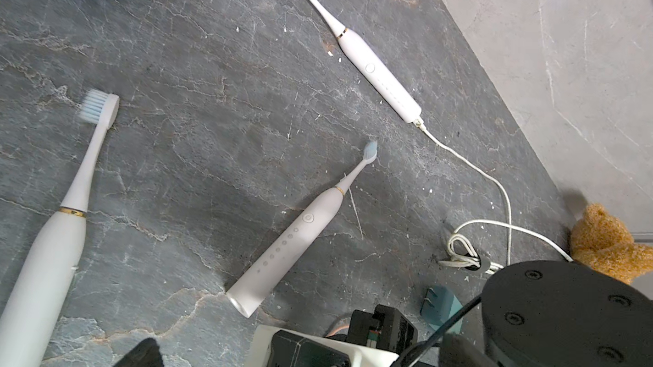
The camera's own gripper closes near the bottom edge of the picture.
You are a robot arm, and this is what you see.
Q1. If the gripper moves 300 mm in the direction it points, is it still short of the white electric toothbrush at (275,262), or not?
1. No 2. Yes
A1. 1

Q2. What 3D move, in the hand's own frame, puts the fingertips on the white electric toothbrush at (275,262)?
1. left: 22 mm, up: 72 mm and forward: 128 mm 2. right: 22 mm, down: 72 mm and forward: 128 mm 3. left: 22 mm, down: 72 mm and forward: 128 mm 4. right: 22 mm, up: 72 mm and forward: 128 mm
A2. 3

